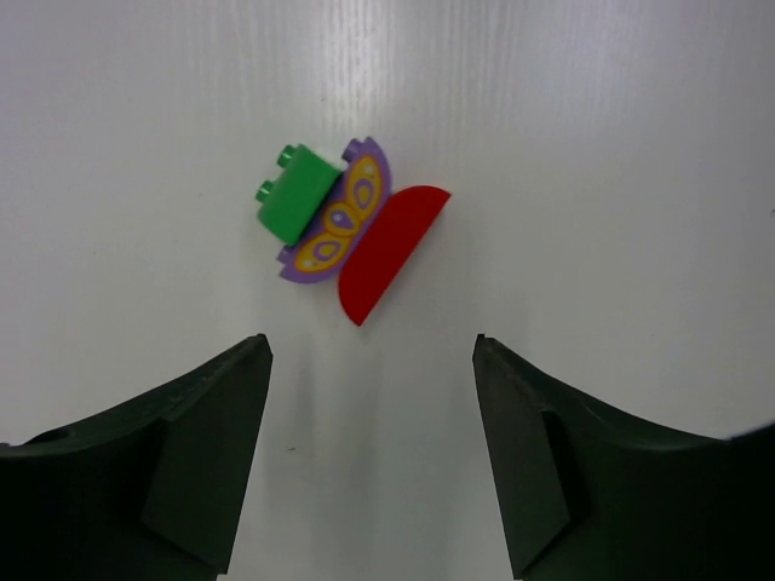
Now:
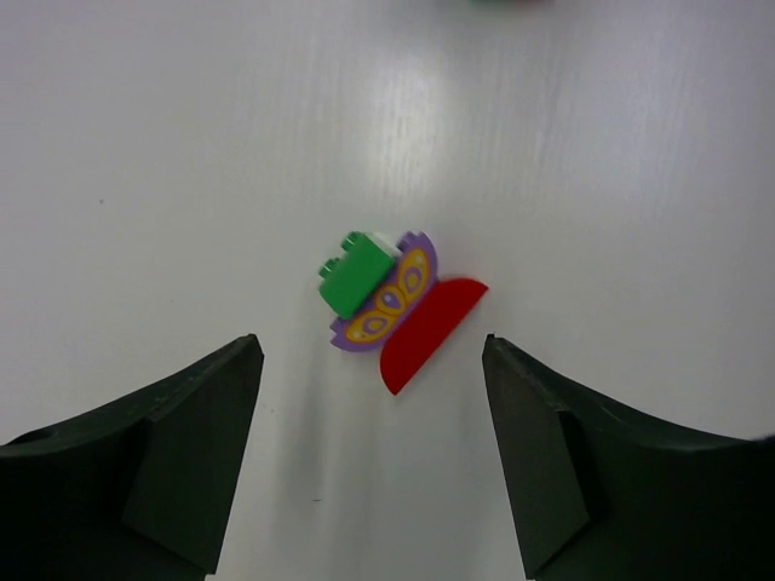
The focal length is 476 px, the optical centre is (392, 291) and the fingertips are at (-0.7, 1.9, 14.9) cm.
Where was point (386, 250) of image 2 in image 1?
[330, 162]
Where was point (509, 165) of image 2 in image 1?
[461, 50]
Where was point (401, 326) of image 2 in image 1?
[357, 247]
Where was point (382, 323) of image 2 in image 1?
[334, 247]
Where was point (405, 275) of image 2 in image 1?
[354, 189]
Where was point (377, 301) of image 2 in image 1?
[325, 223]
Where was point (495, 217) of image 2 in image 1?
[451, 112]
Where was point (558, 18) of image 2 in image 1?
out of view
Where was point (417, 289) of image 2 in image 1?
[370, 204]
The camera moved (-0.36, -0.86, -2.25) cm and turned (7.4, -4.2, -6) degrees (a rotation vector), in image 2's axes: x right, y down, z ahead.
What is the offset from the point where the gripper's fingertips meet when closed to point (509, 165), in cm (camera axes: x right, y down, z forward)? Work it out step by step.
Same point in image 1: (461, 50)
Lens distortion: small
Without the rotation = (461, 50) rotated by (-7.4, 4.2, 6) degrees = (513, 130)
Disparity in y = 130 - 165 = -35 px
Pixels from centre = 130 - 291 = -161 px
Depth = (focal length × move down - pixels from centre × move ahead) / disparity = (476 × (-0.86) - (-161) × (-2.25)) / (-35) = (-409.36 - 362.25) / (-35) = -771.61 / (-35) = 22.0 cm
Right of the camera = (x - centre x) × depth / focal length = (509 - 392) × 22.0 / 476 = 5.4 cm
Down from the camera = (y - centre y) × depth / focal length = (165 - 291) × 22.0 / 476 = -5.8 cm
From the fingertips = (right, down, depth) - fingertips = (5.4, -5.8, 22.0) - (-0.7, 1.9, 14.9) = (6.1, -7.7, 7.1) cm
Is that point where the fingertips would close? no
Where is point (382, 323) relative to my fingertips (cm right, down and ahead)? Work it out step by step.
Same point in image 1: (334, 247)
Lens distortion: small
Without the rotation = (334, 247) rotated by (-7.4, 4.2, 6) degrees = (371, 305)
Disparity in y = 305 - 323 = -18 px
Pixels from centre = 305 - 291 = 14 px
Depth = (focal length × move down - pixels from centre × move ahead) / disparity = (476 × (-0.86) - 14 × (-2.25)) / (-18) = (-409.36 - (-31.5)) / (-18) = -377.86 / (-18) = 21.0 cm
Right of the camera = (x - centre x) × depth / focal length = (382 - 392) × 21.0 / 476 = -0.4 cm
Down from the camera = (y - centre y) × depth / focal length = (323 - 291) × 21.0 / 476 = 1.4 cm
From the fingertips = (right, down, depth) - fingertips = (-0.4, 1.4, 21.0) - (-0.7, 1.9, 14.9) = (0.3, -0.5, 6.1) cm
Is that point where the fingertips would close? no
